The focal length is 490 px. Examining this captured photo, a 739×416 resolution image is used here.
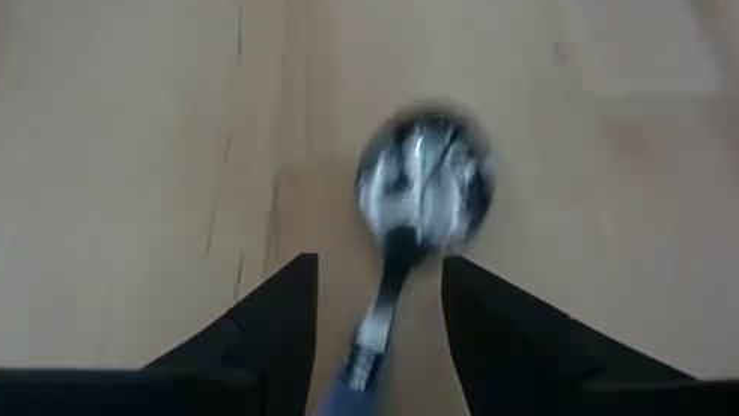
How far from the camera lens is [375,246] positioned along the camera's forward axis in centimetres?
12.6

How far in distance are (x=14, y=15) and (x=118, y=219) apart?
0.303 ft

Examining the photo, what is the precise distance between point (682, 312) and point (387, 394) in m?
0.074

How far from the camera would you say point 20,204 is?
12.9 centimetres

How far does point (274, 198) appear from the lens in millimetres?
131

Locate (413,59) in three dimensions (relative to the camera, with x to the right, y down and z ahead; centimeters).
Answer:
(1.3, -4.6, 15.1)

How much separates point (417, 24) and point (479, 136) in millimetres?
45

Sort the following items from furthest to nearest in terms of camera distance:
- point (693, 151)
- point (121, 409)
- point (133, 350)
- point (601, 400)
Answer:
point (693, 151) → point (133, 350) → point (601, 400) → point (121, 409)

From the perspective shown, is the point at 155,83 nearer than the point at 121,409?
No

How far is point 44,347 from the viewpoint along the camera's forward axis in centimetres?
11.4

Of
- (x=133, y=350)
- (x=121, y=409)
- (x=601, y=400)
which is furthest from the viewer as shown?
(x=133, y=350)

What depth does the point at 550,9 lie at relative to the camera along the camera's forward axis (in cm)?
16.1

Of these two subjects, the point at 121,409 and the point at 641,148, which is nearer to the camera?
the point at 121,409

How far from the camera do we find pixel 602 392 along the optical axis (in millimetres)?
55

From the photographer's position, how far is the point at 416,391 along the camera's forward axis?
0.113 m

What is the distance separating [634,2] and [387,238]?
0.393 ft

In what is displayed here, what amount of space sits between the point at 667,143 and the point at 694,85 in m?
0.024

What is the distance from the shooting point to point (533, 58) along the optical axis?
5.99 inches

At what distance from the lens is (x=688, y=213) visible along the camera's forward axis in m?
0.132

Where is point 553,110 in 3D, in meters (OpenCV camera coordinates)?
(0.053, -0.028, 0.144)

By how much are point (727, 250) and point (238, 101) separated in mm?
138

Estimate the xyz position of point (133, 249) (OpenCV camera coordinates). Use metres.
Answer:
(-0.062, 0.011, 0.125)

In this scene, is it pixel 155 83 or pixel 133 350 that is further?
pixel 155 83
